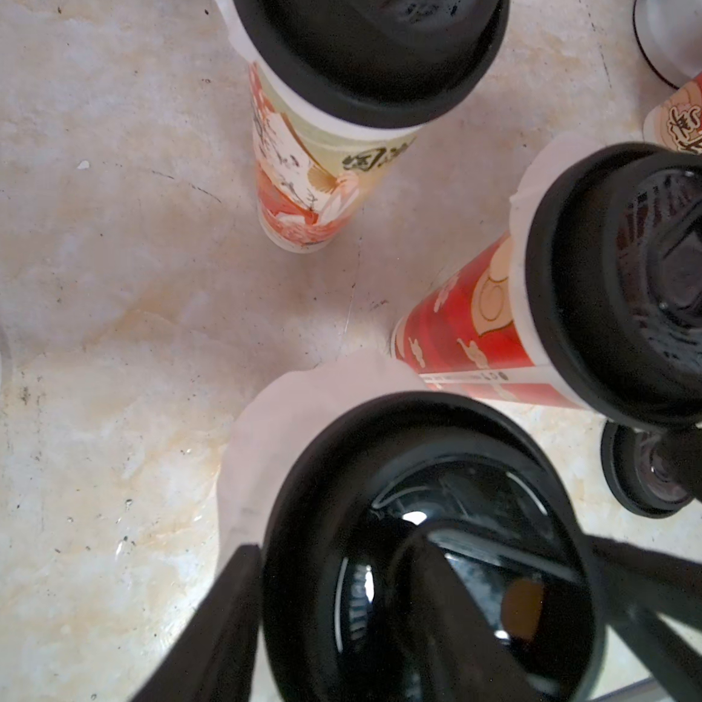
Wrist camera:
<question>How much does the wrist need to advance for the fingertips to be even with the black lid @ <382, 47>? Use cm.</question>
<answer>6.6 cm.</answer>
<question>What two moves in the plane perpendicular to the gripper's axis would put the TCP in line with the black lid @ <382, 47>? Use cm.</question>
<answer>Right: 1.3 cm, up: 10.3 cm.</answer>
